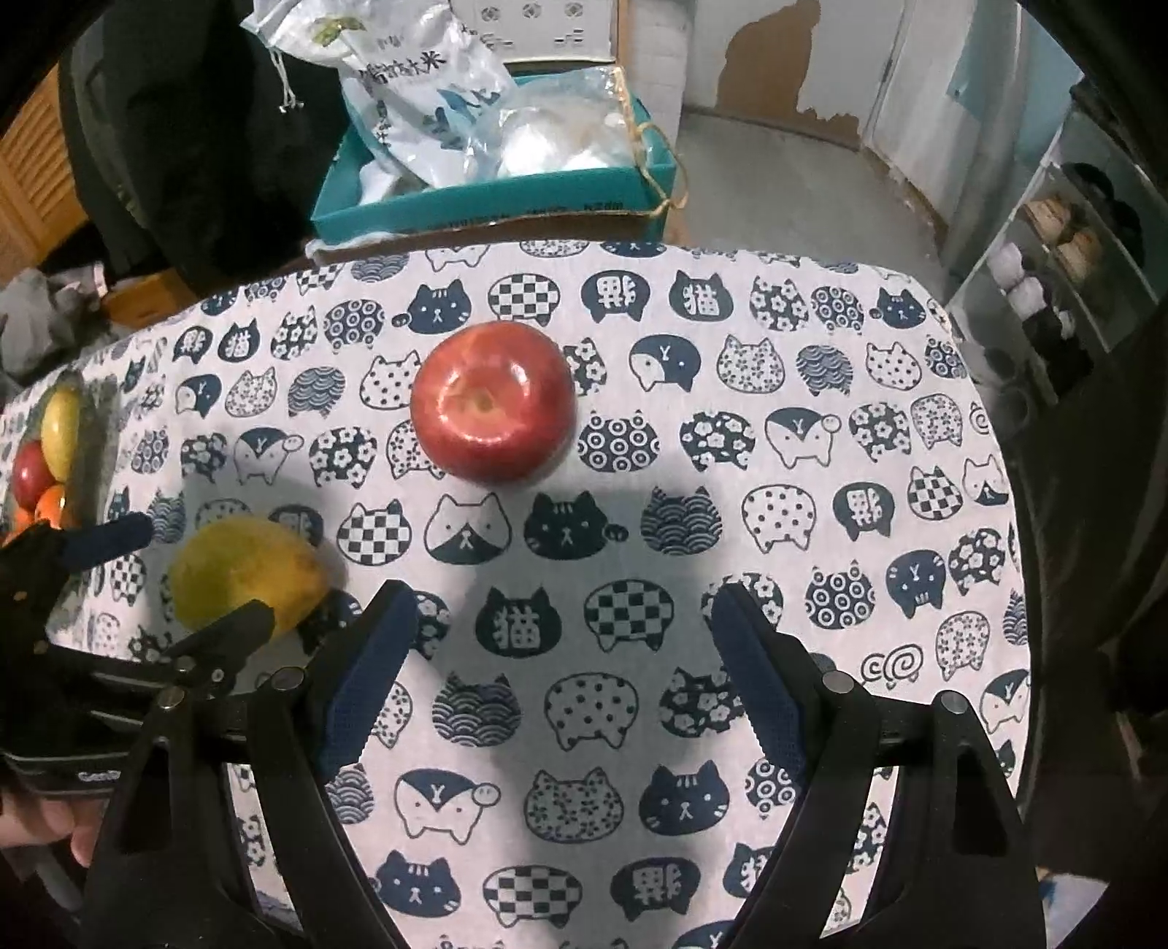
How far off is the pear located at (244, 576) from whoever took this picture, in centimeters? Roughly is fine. Approximately 15 cm.
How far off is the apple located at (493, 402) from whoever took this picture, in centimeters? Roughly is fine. Approximately 18 cm.
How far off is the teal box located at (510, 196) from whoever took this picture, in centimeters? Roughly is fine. Approximately 35 cm.
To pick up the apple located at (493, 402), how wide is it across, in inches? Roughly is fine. I'd say 3 in.
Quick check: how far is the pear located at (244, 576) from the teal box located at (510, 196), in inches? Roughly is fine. About 14 in.
